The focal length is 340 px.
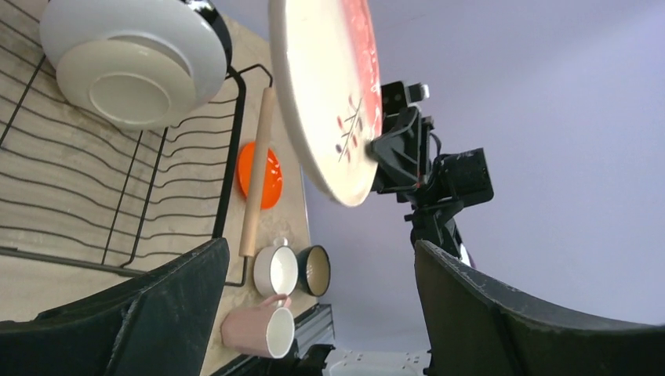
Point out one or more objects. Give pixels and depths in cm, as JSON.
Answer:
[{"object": "plate", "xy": [329, 94], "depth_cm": 24.4}, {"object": "dark bowl", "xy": [316, 270], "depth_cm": 81.8}]

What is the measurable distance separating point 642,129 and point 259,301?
0.85 metres

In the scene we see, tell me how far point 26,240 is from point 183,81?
0.25 meters

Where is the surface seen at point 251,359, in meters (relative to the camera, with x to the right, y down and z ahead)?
(-0.166, 0.331, 0.652)

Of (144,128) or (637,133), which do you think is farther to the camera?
(637,133)

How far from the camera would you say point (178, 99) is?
438 millimetres

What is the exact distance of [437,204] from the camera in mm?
461

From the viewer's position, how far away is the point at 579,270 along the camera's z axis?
0.71 meters

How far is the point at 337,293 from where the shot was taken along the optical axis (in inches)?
37.77

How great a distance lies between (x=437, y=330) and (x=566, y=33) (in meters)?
0.86

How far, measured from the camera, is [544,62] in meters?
0.74

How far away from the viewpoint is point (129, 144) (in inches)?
19.32

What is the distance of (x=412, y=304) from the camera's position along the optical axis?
86.8 centimetres

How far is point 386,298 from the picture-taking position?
0.90 metres

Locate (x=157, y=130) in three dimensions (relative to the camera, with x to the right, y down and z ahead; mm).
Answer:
(-288, -95, 538)

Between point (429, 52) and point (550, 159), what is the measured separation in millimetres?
386

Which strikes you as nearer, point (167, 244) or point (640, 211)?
point (167, 244)

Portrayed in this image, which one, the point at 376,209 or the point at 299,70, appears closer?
the point at 299,70
